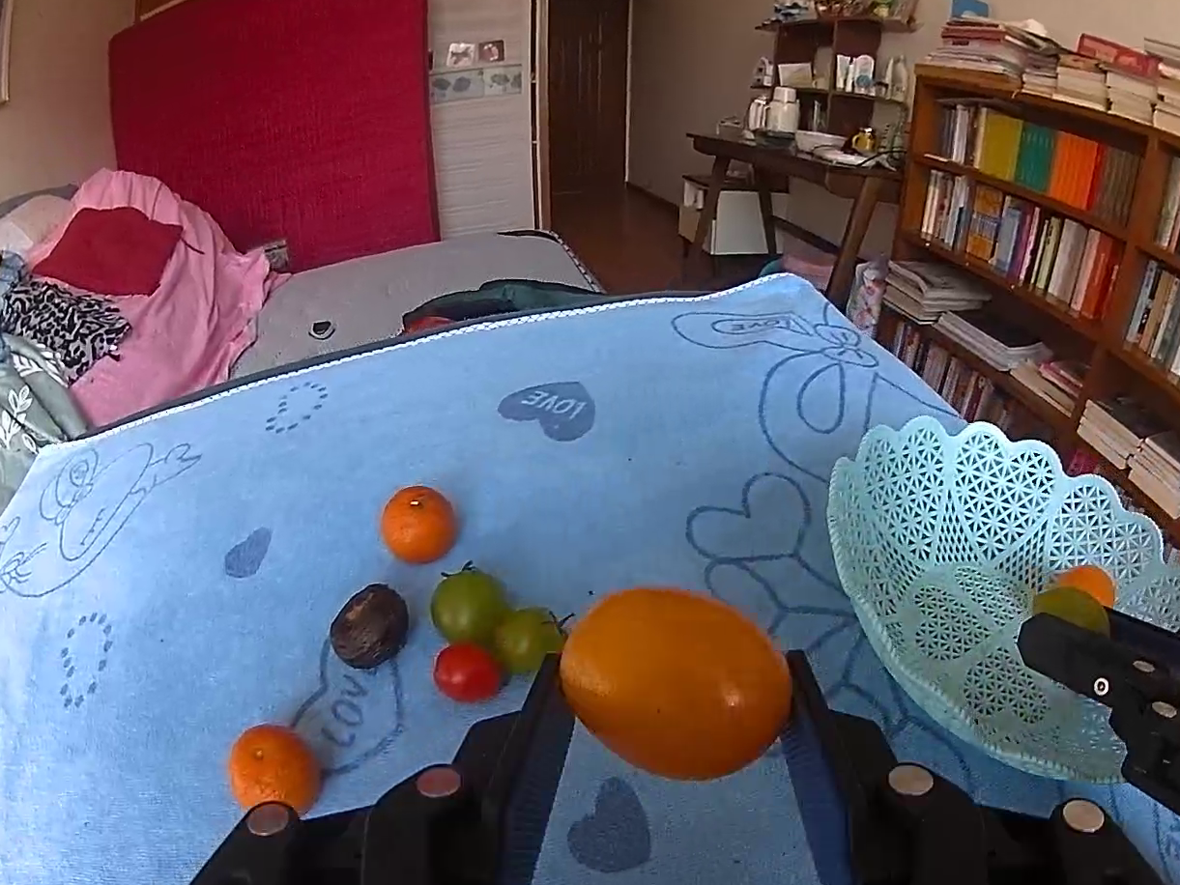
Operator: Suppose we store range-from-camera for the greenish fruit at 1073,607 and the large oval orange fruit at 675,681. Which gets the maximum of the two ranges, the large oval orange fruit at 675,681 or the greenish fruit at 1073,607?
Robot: The greenish fruit.
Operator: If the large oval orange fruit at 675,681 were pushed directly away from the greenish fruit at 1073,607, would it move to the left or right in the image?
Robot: Left.
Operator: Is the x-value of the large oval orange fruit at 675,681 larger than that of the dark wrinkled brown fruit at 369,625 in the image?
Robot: Yes.
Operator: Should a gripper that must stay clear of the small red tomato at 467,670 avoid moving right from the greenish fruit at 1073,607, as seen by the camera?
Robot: No.
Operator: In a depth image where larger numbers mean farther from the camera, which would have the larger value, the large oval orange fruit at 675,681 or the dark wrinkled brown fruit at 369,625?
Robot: The dark wrinkled brown fruit.
